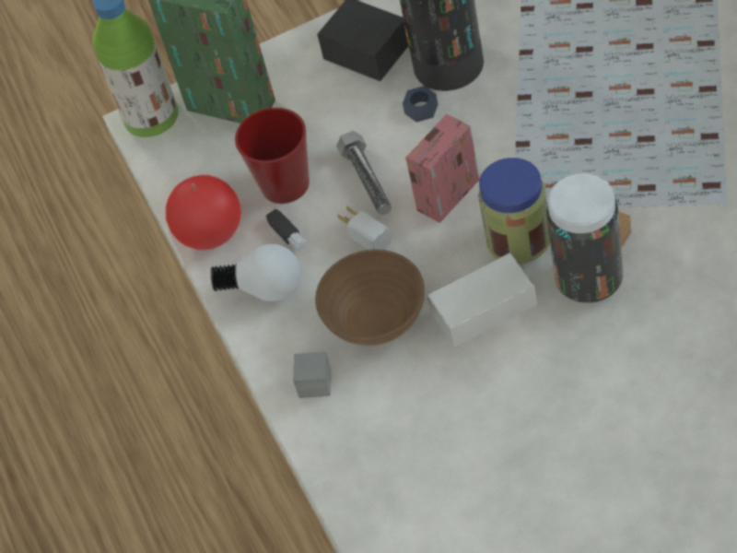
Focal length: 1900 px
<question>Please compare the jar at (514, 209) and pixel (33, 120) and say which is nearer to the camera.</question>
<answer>the jar at (514, 209)</answer>
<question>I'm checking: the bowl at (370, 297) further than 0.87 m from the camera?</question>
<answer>yes</answer>
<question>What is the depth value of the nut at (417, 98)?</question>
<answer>about 1.99 m</answer>
